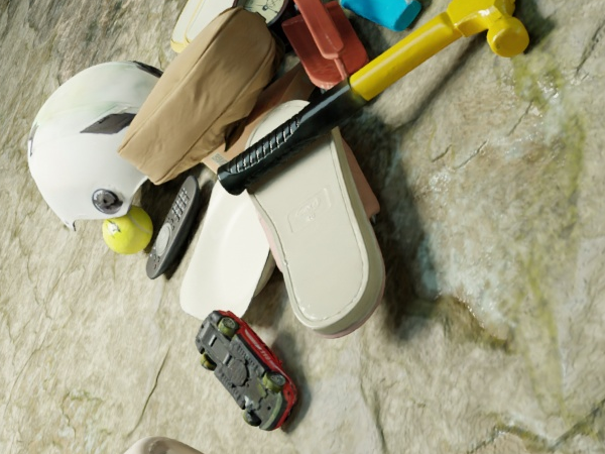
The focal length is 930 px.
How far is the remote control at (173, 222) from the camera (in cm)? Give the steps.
Edge pixels: (197, 175), (151, 279)
Actual span across the line of sight ≈ 13.7 cm
Span in the image = √((197 − 151)² + (279 − 175)²) = 114 px
Depth = focal length × actual span ÷ span in the image = 930 × 13.7 ÷ 114 = 111.8 cm
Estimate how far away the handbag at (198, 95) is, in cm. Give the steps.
Edge pixels: (262, 18), (140, 172)
Actual span across the line of sight ≈ 20.4 cm
Span in the image = √((262 − 140)² + (172 − 18)²) = 196 px
Depth = focal length × actual span ÷ span in the image = 930 × 20.4 ÷ 196 = 96.8 cm
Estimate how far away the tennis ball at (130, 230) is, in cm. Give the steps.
Edge pixels: (101, 230), (153, 230)
Actual span across the line of sight ≈ 6.8 cm
Span in the image = 153 − 101 = 52 px
Depth = focal length × actual span ÷ span in the image = 930 × 6.8 ÷ 52 = 121.6 cm
